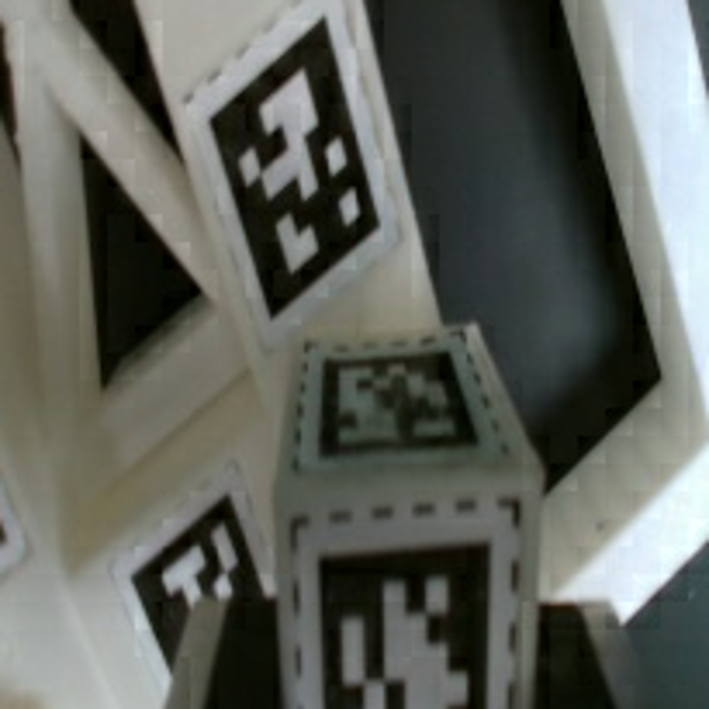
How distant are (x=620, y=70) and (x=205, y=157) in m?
0.11

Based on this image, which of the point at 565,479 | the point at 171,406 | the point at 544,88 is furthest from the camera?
the point at 565,479

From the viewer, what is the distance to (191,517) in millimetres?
132

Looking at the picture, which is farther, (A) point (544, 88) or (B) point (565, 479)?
(B) point (565, 479)

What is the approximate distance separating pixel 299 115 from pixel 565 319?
121 millimetres

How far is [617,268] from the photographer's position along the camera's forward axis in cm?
19.5

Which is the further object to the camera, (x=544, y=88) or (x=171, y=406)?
(x=544, y=88)

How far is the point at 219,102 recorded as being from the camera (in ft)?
0.38

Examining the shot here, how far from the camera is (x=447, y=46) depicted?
0.580 ft

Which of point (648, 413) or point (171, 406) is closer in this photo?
point (171, 406)

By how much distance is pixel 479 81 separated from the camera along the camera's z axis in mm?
180

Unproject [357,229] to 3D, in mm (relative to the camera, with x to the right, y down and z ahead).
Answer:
(1, -16, 121)

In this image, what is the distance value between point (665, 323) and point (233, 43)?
0.15 meters

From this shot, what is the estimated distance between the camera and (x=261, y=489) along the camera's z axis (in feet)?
0.43

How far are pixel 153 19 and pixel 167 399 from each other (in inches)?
2.06

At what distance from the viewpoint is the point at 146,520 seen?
13.2cm

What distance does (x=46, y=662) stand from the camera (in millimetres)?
136

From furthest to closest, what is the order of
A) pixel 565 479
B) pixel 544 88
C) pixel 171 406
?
pixel 565 479, pixel 544 88, pixel 171 406

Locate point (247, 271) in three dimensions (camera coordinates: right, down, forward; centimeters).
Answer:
(-2.4, -1.0, 12.2)

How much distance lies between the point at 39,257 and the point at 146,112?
52mm

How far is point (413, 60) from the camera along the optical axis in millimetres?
177

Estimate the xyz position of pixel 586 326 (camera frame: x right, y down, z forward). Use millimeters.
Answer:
(85, -6, 199)

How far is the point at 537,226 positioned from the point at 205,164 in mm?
120
